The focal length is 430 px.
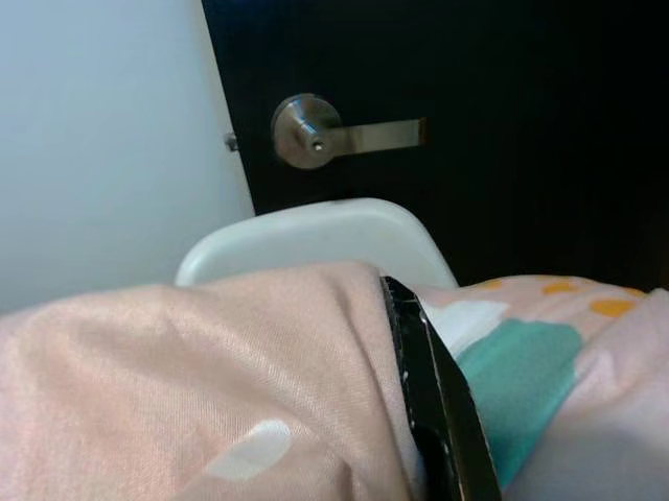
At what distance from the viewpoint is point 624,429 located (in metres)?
0.089

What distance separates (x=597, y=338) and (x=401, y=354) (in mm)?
63

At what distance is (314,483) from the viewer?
0.064m

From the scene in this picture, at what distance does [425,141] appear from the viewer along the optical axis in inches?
17.88

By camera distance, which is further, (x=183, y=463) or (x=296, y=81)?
(x=296, y=81)

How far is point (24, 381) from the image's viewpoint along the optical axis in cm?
9.1

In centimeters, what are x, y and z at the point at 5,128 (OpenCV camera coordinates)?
(-35.2, -12.8, 44.6)

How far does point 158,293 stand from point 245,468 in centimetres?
4.9

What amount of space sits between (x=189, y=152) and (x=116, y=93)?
9.4 centimetres

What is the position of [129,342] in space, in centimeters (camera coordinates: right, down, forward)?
(-4.6, 2.1, 9.3)

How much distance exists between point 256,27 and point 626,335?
15.11 inches

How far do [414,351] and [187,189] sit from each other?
1.586 ft

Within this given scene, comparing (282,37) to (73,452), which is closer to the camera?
(73,452)

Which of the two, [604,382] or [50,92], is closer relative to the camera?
[604,382]

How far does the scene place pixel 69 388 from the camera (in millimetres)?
88

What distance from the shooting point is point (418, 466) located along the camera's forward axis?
0.219 feet

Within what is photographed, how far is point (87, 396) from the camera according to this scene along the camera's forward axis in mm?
86

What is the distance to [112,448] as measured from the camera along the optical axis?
3.11 inches

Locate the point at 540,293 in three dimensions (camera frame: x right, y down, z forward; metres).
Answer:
(0.062, 0.014, 0.129)

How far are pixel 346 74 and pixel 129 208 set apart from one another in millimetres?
307

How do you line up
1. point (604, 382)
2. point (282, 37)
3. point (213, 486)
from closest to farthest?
point (213, 486)
point (604, 382)
point (282, 37)

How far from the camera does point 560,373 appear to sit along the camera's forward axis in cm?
10.1

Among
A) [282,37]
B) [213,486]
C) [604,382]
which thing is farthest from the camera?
[282,37]
